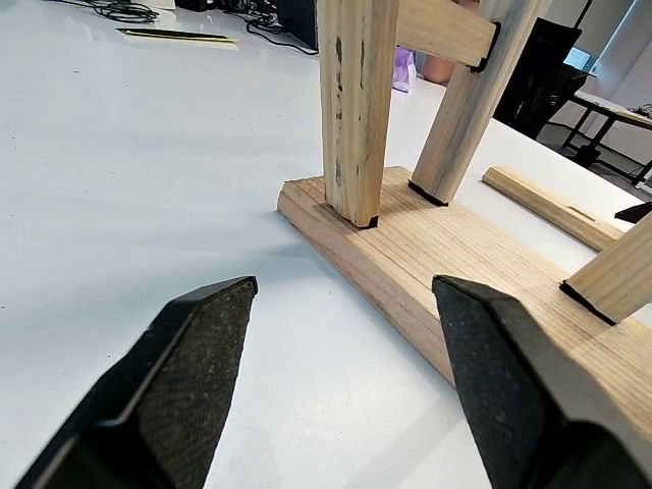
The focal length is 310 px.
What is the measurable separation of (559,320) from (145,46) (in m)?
0.642

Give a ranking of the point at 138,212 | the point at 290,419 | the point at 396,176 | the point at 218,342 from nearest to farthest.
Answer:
the point at 218,342, the point at 290,419, the point at 138,212, the point at 396,176

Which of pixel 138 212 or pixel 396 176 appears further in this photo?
pixel 396 176

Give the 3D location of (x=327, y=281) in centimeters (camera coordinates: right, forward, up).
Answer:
(-0.4, 19.8, -1.2)

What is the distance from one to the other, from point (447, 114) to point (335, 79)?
11.1 centimetres

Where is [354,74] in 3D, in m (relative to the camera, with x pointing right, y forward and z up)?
(0.010, 0.157, 0.096)

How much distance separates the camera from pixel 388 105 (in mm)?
169

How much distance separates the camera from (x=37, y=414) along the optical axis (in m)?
0.110

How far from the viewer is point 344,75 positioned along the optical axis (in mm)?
161

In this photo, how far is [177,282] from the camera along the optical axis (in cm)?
17.1

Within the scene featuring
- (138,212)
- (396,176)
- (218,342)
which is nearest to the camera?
(218,342)

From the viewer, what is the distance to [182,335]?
61mm

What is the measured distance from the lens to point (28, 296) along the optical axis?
0.142 m

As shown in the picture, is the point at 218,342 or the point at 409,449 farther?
the point at 409,449

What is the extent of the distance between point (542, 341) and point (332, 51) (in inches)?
6.50

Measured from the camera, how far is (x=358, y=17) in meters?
0.143

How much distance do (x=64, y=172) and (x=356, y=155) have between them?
0.666 ft

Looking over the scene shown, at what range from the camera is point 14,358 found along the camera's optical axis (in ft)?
0.400

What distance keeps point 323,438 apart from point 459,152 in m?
0.217

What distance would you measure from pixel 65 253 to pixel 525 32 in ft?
1.003

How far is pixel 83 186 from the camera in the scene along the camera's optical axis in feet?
0.683

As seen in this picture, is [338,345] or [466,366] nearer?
[466,366]

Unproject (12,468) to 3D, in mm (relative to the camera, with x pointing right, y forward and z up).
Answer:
(-105, 97, -67)
